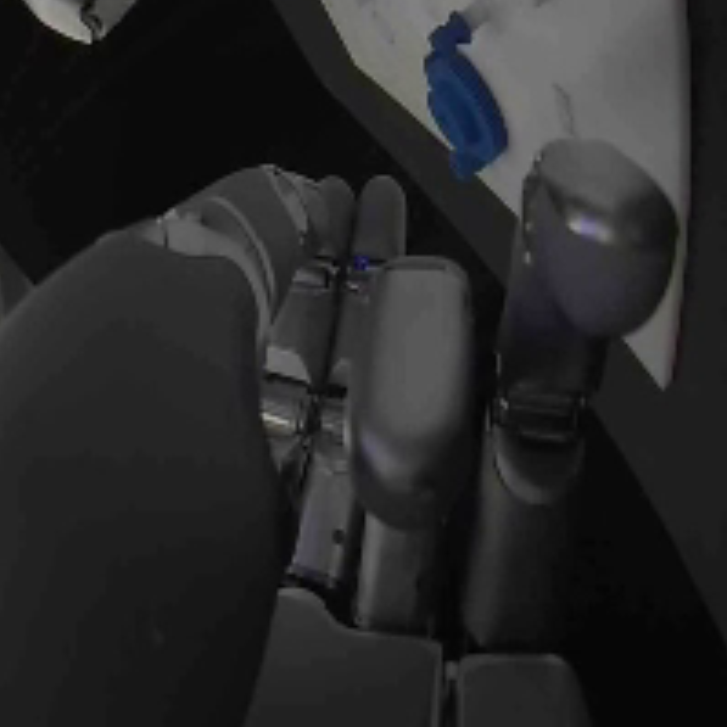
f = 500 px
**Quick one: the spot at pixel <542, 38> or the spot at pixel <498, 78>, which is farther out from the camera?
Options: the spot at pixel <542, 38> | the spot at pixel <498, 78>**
the spot at pixel <498, 78>

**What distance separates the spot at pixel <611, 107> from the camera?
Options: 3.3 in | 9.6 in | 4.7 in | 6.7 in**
6.7 in

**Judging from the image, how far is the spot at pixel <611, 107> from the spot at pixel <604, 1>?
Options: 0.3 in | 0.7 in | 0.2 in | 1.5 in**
1.5 in

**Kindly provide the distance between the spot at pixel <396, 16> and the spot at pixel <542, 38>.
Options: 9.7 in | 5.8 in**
5.8 in

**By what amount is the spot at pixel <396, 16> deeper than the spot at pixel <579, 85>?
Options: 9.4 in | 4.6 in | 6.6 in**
4.6 in

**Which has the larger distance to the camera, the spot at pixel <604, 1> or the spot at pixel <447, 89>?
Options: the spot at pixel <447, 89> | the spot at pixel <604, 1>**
the spot at pixel <447, 89>

